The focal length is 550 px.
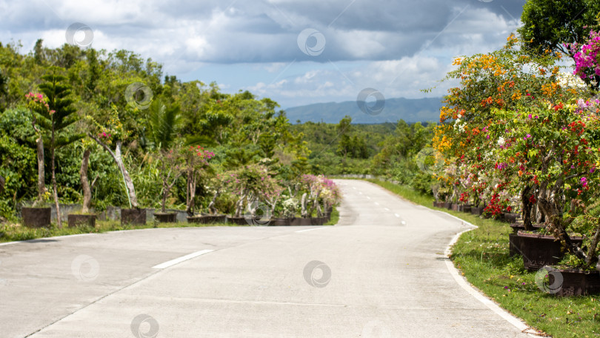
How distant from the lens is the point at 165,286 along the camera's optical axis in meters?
7.86

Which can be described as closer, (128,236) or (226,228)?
(128,236)

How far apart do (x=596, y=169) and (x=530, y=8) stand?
683 inches

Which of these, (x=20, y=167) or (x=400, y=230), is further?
(x=400, y=230)

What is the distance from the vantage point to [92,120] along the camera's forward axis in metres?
17.6

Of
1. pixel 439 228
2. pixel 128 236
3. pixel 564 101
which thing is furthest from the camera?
pixel 439 228

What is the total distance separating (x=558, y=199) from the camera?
9562mm

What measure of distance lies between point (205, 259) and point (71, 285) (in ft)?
10.6

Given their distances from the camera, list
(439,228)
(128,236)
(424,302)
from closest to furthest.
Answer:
(424,302)
(128,236)
(439,228)

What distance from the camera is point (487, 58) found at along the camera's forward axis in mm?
11977

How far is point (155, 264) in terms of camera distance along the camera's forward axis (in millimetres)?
9617

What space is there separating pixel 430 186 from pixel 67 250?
4253cm

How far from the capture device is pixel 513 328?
606 centimetres

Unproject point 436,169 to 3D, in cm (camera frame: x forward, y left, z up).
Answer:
(4162, -1041, -3)

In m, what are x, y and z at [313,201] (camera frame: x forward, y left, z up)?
(34.81, -0.87, -2.10)

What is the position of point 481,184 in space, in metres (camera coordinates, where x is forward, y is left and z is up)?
(11.66, -3.86, -0.34)

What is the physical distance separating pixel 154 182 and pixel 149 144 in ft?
11.6

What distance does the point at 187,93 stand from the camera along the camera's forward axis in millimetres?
58562

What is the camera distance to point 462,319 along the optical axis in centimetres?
646

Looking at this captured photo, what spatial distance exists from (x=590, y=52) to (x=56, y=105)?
12.7 meters

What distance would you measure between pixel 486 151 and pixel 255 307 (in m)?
6.09

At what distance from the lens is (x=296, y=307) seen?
6.91m

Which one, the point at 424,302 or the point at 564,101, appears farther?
the point at 564,101
